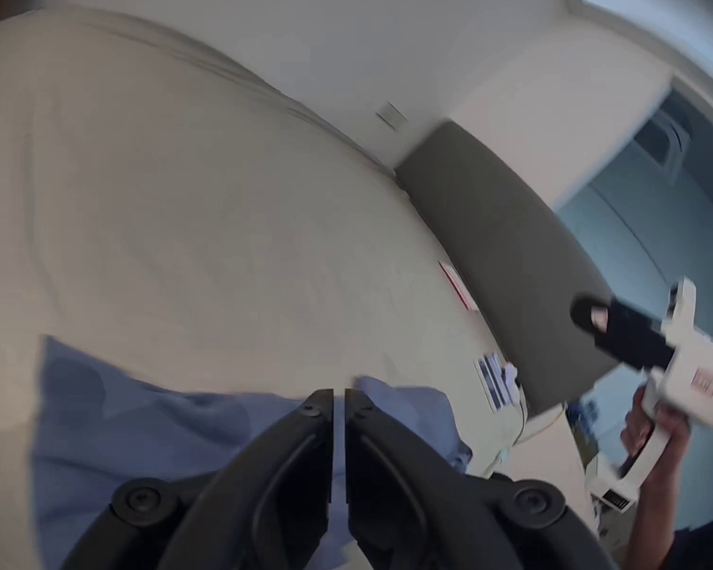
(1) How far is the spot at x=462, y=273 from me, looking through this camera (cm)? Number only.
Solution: 115.4
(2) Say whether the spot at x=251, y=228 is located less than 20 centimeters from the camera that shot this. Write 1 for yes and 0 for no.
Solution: 0
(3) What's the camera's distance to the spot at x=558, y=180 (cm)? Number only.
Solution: 95.5
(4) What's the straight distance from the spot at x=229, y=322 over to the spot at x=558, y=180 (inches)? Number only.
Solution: 54.1
